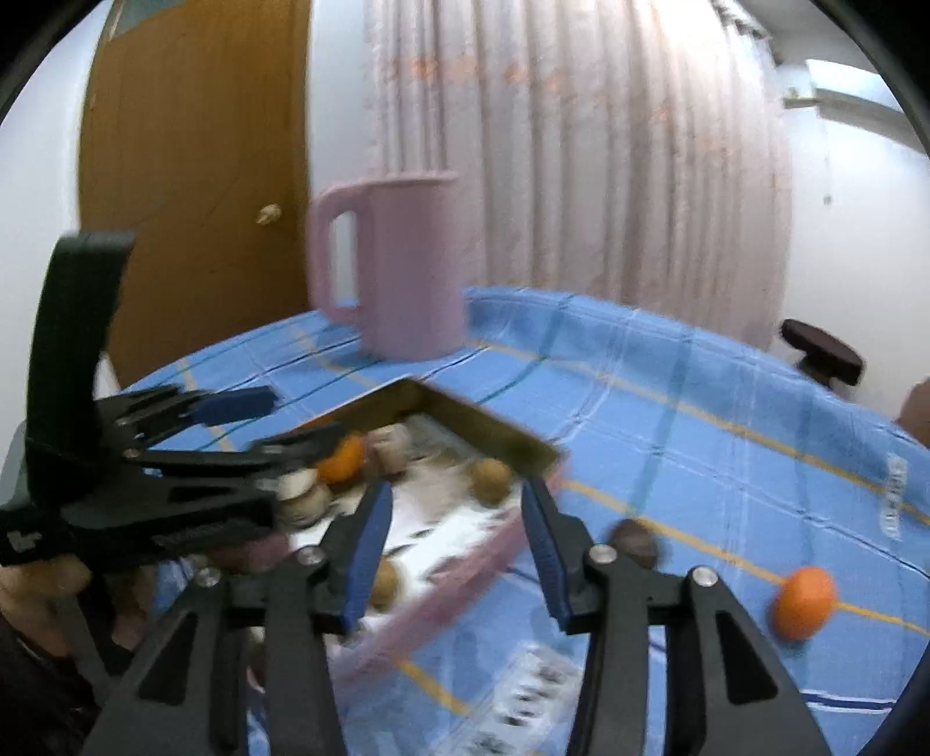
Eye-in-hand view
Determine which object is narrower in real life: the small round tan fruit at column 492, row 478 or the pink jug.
The small round tan fruit.

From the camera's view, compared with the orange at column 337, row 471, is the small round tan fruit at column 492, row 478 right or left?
Right.

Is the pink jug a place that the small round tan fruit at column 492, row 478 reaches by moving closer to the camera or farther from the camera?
Farther.

